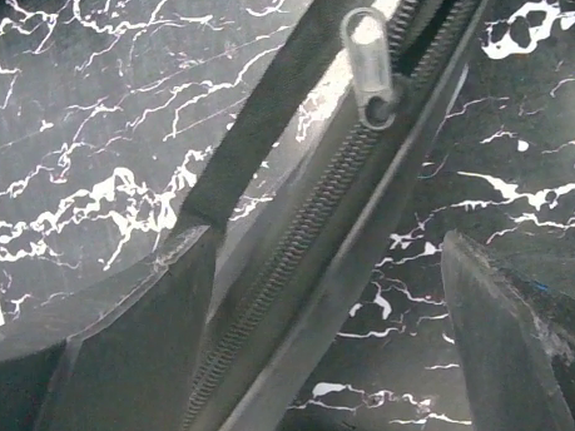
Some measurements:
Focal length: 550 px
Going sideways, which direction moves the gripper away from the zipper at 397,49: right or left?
left
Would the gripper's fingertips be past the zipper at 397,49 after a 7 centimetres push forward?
yes
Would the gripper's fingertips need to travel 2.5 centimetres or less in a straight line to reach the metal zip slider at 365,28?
no
